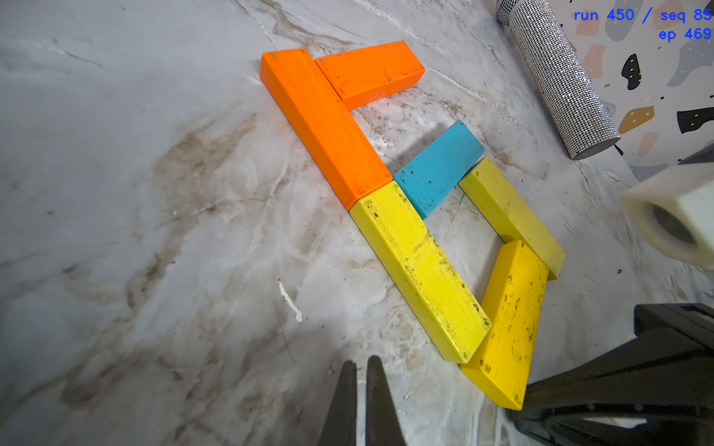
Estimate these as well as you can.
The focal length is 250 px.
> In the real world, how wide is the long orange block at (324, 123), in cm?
3.1 centimetres
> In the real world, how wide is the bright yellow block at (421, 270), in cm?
3.1 centimetres
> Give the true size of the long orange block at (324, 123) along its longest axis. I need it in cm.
8.9 centimetres
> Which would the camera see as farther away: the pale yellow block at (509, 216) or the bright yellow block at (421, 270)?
the pale yellow block
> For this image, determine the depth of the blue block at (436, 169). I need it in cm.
15.6 centimetres
